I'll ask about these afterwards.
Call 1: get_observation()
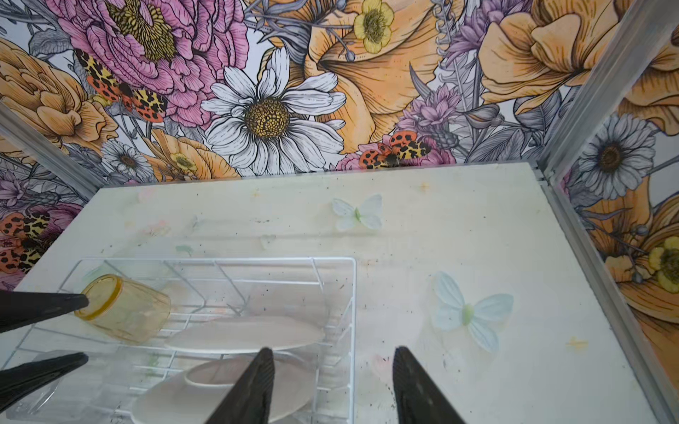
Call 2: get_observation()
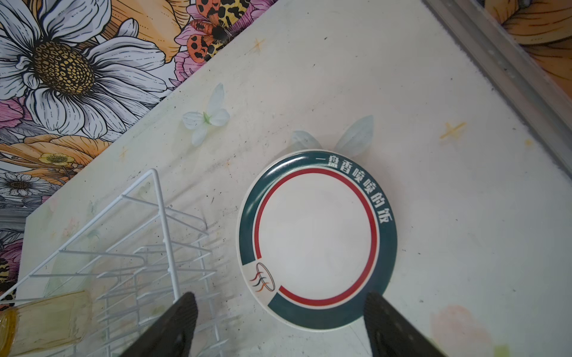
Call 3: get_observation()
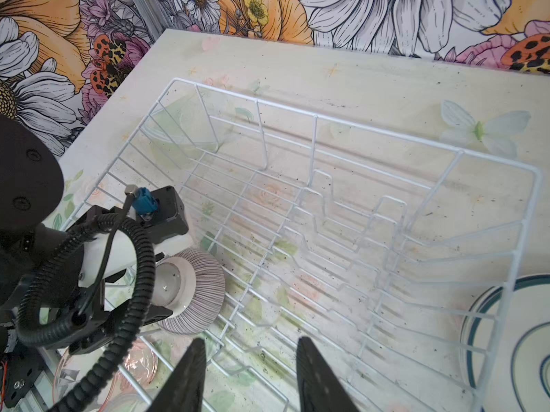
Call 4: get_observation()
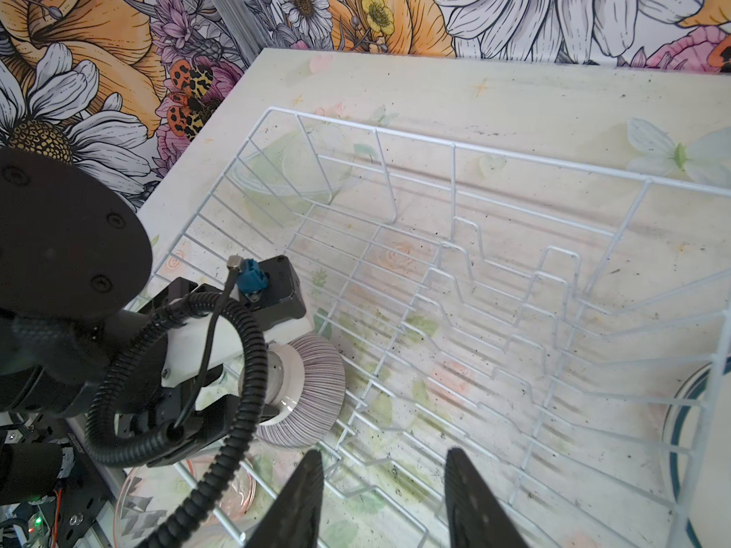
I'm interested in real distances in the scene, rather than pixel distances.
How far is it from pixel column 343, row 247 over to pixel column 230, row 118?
Roughly 42.3cm in a straight line.
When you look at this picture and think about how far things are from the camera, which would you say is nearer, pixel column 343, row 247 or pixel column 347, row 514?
Pixel column 347, row 514 is closer.
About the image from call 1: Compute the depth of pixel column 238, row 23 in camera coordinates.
That's 37.4cm.
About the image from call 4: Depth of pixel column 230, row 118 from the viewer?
I'd estimate 64.8cm.
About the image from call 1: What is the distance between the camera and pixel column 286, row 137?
Somewhere near 52.5cm.
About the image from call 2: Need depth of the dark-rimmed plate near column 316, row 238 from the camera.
The dark-rimmed plate near column 316, row 238 sits about 22.0cm away.
